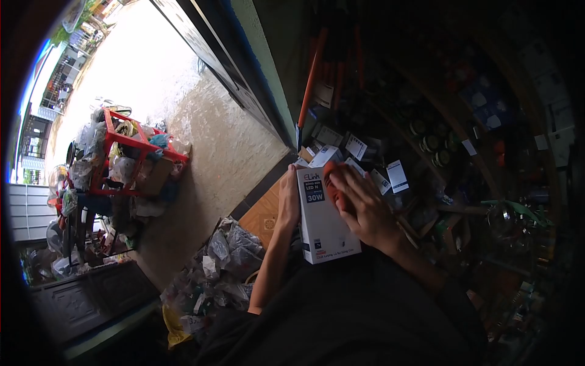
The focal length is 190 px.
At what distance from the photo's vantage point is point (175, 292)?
4.380ft

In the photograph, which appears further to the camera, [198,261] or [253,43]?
[198,261]

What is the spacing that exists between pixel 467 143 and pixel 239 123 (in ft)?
5.212

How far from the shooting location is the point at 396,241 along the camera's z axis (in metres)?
0.298

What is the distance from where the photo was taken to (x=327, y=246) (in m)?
0.328

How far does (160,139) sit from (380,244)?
156.0 centimetres

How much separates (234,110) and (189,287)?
1533 mm

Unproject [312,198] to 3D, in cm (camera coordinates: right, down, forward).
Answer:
(3.0, 2.2, 35.0)

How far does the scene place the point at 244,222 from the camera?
4.656ft

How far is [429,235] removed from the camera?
3.655 feet

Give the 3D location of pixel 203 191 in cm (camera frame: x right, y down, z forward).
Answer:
(-81.5, 4.0, 149.7)

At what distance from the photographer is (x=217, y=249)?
3.866ft

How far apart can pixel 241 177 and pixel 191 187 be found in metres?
0.502

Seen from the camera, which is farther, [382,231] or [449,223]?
[449,223]

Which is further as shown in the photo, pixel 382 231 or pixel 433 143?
pixel 433 143

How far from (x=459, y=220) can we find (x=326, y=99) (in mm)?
1087

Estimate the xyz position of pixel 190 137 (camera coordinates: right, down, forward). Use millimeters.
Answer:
(-1010, -465, 1531)

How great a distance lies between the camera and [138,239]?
1.467 m

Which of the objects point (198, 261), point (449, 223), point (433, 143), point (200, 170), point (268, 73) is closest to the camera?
point (268, 73)

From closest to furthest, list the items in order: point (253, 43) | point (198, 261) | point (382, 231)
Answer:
1. point (382, 231)
2. point (253, 43)
3. point (198, 261)

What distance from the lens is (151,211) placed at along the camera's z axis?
1.367 metres

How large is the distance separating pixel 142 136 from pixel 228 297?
1384 millimetres

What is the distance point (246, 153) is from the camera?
149.0 cm
